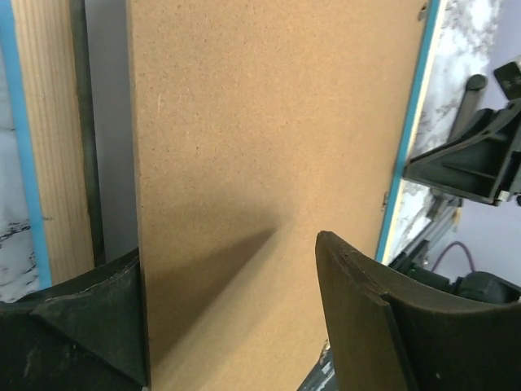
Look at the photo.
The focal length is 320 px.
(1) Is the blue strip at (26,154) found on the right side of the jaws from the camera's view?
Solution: No
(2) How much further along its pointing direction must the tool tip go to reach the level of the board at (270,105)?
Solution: 33 mm
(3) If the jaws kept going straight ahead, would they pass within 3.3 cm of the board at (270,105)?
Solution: No
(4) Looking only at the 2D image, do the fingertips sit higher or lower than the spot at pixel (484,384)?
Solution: Higher
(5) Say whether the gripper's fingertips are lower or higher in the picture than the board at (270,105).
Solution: Lower
